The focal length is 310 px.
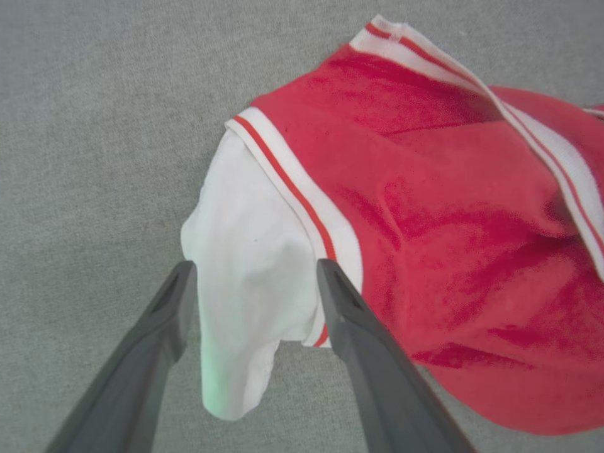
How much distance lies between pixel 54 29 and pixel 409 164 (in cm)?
23.5

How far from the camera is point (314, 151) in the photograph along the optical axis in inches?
5.97

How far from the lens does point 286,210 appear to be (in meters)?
0.14

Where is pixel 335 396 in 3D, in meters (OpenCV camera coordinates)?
(0.018, 0.091, 0.171)

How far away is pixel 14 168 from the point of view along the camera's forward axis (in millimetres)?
163

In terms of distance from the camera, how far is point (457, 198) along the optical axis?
0.14 m

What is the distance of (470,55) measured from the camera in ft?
0.60

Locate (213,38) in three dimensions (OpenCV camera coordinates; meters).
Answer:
(-0.053, -0.114, 0.178)

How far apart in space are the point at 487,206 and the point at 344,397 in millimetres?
120

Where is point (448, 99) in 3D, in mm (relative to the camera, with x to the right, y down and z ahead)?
(75, -65, 166)

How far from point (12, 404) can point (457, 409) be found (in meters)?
0.25

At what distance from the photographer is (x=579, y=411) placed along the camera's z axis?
162mm

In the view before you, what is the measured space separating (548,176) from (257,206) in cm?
12.7

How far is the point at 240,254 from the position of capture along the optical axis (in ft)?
0.43

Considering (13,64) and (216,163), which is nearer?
(216,163)

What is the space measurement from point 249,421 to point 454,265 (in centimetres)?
13.1

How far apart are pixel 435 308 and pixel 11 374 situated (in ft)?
0.75

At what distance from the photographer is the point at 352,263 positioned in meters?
0.13

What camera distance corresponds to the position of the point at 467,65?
0.597 feet
